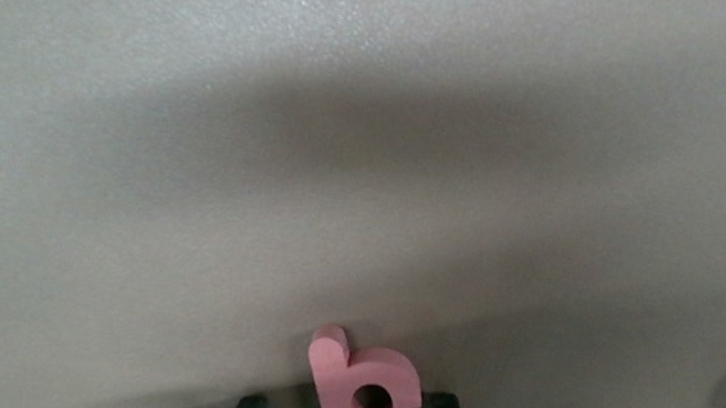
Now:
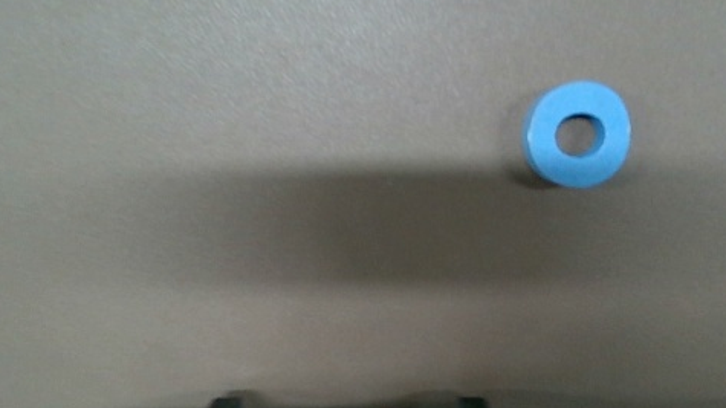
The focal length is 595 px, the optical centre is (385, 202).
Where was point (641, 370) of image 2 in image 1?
out of view
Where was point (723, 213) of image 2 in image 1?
out of view
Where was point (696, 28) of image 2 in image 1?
out of view
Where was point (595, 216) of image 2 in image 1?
out of view
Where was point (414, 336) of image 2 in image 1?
out of view
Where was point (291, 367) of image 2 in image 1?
out of view
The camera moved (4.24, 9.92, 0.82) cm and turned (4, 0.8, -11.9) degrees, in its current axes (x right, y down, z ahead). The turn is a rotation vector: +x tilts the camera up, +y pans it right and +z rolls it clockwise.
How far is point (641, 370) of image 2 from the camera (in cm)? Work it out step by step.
Same point in image 1: out of view, so can't triangulate
Depth ≈ 15.5 cm
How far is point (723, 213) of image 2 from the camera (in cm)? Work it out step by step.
Same point in image 1: out of view, so can't triangulate
Depth ≈ 14.9 cm
